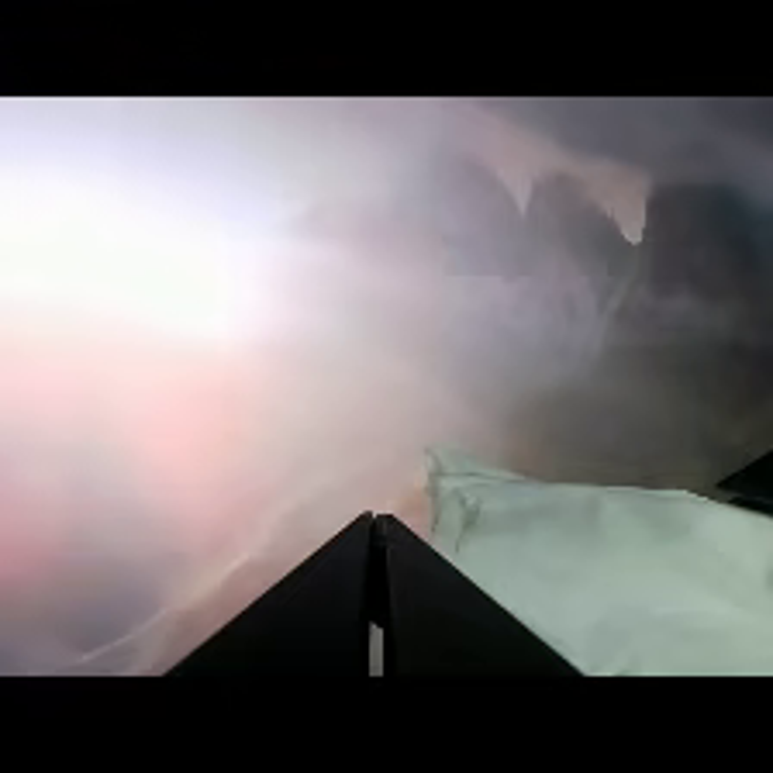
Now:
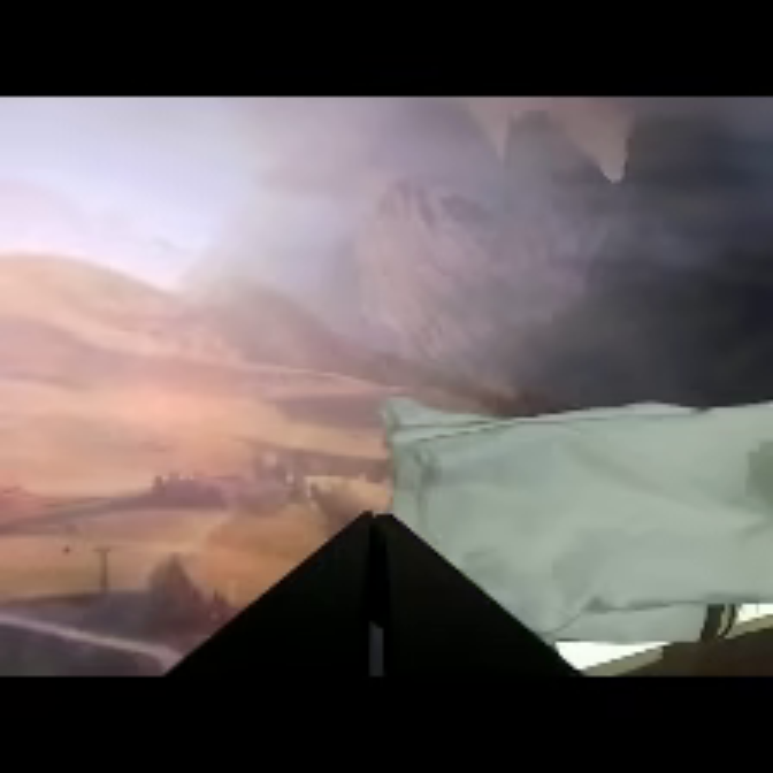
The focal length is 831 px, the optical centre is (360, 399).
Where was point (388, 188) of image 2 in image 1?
[412, 244]
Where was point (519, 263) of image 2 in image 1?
[539, 323]
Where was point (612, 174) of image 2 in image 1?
[632, 236]
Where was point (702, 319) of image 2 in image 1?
[718, 383]
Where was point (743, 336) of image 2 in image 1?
[759, 401]
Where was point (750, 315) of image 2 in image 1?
[766, 381]
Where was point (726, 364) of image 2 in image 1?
[741, 429]
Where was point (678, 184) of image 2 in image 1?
[696, 249]
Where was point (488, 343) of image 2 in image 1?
[507, 401]
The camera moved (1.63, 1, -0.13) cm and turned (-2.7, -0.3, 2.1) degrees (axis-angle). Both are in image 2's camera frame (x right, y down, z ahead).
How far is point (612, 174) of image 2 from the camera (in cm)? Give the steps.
In image 1: (632, 236)
Lens distortion: small
Without the rotation = (632, 236) rotated by (2.7, 0.3, -2.1) degrees = (633, 184)
Parallax in x = 633 − 612 = 21 px
Pixels from centre = 633 − 360 = 273 px
Depth = (focal length × move right − pixels from centre × move ahead) ÷ parallax = (831 × 1.63 − 273 × (-0.13)) ÷ 21 = (1354.53 − (-35.49)) ÷ 21 = 1390.02 ÷ 21 = 66.2 cm
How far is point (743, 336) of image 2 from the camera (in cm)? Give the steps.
In image 1: (759, 401)
Lens distortion: small
Without the rotation = (759, 401) rotated by (2.7, 0.3, -2.1) degrees = (764, 347)
Parallax in x = 764 − 743 = 21 px
Pixels from centre = 764 − 360 = 404 px
Depth = (focal length × move right − pixels from centre × move ahead) ÷ parallax = (831 × 1.63 − 404 × (-0.13)) ÷ 21 = (1354.53 − (-52.52)) ÷ 21 = 1407.05 ÷ 21 = 67.0 cm
